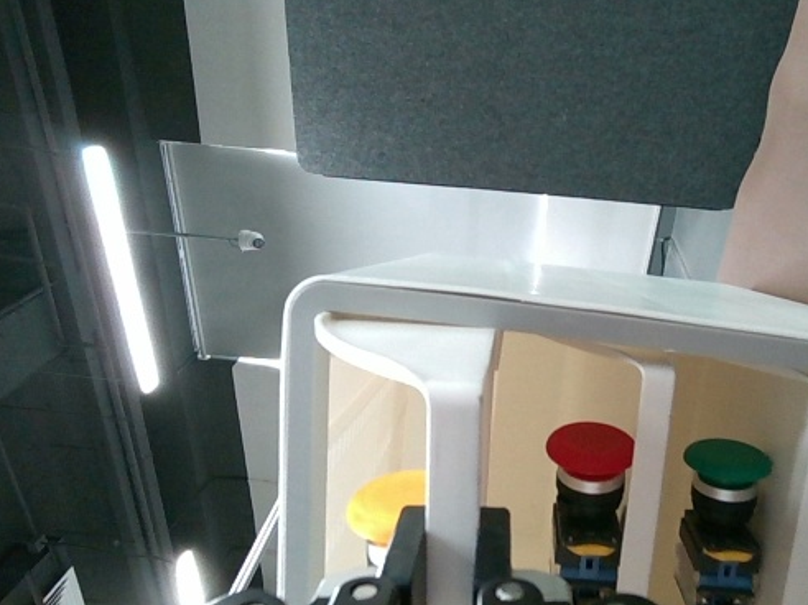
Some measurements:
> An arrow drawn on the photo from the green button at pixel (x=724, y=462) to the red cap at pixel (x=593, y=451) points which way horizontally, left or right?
left
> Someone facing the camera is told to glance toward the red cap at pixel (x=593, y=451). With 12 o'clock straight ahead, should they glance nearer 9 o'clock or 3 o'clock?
9 o'clock
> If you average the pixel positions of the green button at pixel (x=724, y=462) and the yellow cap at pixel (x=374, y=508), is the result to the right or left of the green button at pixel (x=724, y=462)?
left
